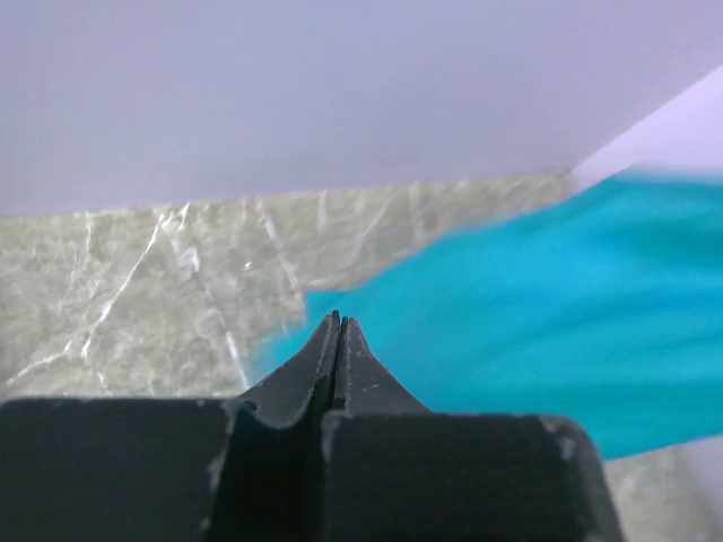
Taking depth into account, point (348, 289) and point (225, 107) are 27 cm apart.
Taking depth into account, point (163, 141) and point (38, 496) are 45 cm apart.
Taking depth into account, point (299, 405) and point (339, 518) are 5 cm apart.
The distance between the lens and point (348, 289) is 57 cm.
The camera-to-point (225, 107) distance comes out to 41 cm.
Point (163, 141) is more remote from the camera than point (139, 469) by 39 cm.
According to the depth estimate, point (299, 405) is 8 cm from the camera.
